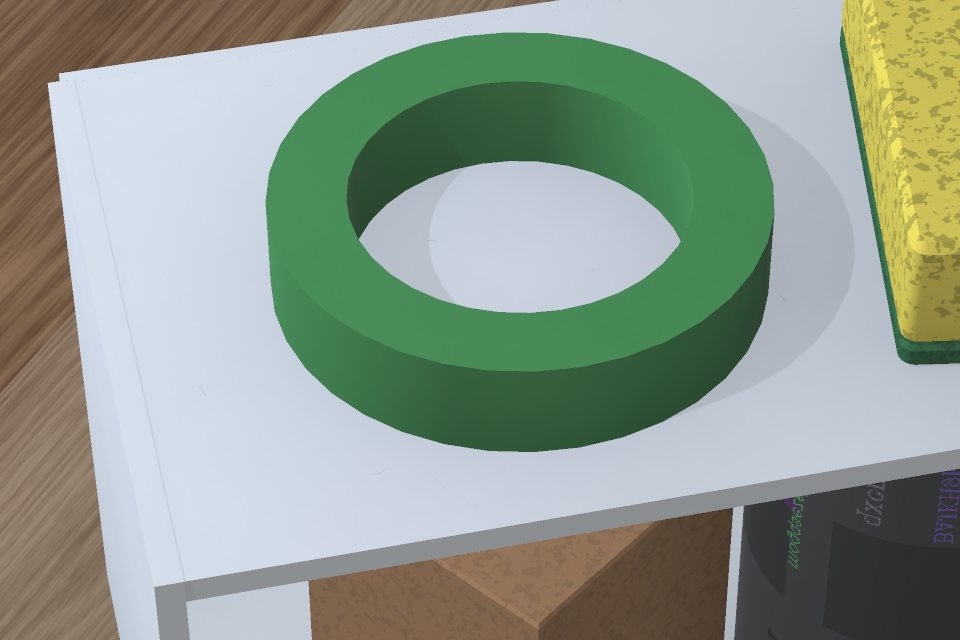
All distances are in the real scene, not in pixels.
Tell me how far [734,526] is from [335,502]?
0.245 meters

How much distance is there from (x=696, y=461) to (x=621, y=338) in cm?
3.2

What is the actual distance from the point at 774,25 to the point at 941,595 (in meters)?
0.143

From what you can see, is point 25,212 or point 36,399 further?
point 25,212

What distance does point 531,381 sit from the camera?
70.1cm

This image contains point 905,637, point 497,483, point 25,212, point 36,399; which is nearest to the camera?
point 497,483

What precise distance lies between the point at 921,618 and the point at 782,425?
10.9 cm

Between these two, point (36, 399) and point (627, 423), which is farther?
point (36, 399)

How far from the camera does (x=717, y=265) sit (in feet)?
2.370

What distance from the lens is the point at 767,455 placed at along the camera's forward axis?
28.15 inches

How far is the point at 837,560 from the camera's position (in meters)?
0.806

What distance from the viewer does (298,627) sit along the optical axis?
2.962ft

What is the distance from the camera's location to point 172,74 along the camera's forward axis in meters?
0.807

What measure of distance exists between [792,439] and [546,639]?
0.096 m

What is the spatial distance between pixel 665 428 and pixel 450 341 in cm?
5.2

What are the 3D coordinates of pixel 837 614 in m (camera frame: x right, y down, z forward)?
(0.087, 0.071, 0.818)

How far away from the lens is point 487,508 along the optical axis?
704mm

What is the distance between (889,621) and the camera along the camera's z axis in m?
0.812

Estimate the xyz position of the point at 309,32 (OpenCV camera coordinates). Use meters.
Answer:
(-0.104, -0.175, 2.061)

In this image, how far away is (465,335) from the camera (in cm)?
70.7

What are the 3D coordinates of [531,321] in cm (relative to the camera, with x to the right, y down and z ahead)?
(1.1, 0.0, 71.0)

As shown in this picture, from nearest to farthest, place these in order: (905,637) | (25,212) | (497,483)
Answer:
1. (497,483)
2. (905,637)
3. (25,212)
